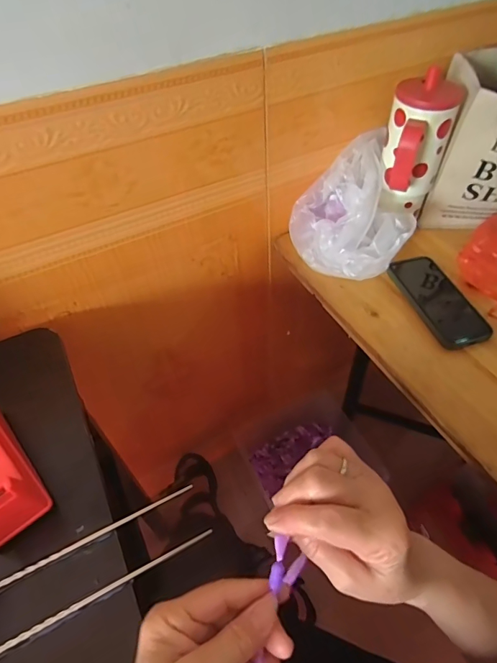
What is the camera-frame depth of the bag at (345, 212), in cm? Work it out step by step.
Opposite edges: (385, 129), (289, 234)
Physical size across the line of sight ≈ 21.2 cm
Size in the image = √((385 − 289)² + (234 − 129)²) = 142 px
Focal length ≈ 410 px
Distance from the camera = focal length × physical size ÷ size in the image = 410 × 21.2 ÷ 142 = 61.2 cm
